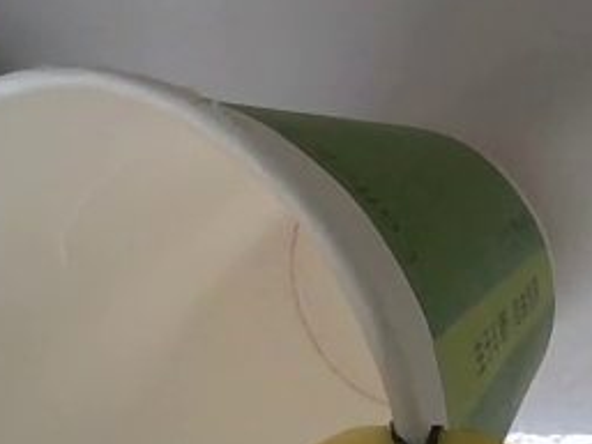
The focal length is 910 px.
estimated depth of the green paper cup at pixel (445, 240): 0.119 m
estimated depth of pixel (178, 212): 0.160 m
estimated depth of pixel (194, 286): 0.174 m
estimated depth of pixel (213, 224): 0.170 m
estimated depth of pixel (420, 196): 0.123 m
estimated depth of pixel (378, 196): 0.109 m
